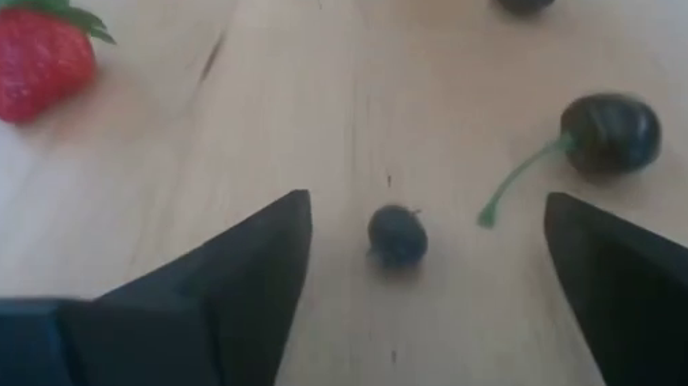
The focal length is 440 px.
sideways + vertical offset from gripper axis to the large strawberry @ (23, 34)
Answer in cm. left: 11.6 centimeters, then up: 4.2 centimeters
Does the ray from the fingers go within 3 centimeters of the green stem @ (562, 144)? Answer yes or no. no
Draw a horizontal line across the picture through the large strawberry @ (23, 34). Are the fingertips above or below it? below
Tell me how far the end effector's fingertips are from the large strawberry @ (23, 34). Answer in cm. 12.8 centimeters
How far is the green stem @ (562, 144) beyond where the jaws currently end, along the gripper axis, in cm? 2.5 centimeters
